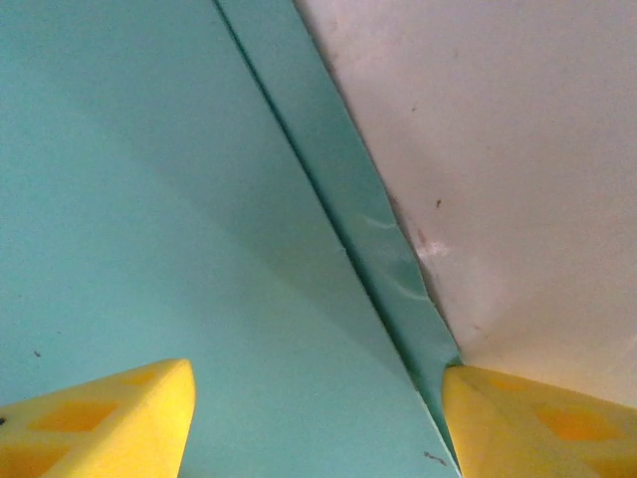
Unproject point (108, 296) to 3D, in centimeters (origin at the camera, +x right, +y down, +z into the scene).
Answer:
(-6.7, 1.8, 12.5)

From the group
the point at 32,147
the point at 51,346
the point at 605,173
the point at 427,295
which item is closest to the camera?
the point at 605,173

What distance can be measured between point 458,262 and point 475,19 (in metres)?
0.042

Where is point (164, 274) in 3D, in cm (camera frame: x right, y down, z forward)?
(-4.3, 1.0, 11.2)

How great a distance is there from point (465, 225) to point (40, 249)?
0.130m

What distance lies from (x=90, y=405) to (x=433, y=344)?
0.233ft

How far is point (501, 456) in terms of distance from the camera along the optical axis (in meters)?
0.068

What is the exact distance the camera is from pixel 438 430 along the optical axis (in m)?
0.099

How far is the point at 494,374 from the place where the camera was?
81mm

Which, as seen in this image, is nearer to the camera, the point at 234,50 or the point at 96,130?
the point at 234,50

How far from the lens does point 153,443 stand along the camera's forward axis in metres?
0.073

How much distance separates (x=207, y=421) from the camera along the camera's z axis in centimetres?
13.7

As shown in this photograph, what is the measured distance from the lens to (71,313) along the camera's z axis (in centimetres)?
13.5

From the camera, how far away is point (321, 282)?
0.301ft

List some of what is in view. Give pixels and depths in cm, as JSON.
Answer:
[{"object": "folder", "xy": [180, 219], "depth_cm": 10.0}]

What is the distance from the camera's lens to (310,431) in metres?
0.120

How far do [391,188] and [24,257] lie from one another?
5.02 inches
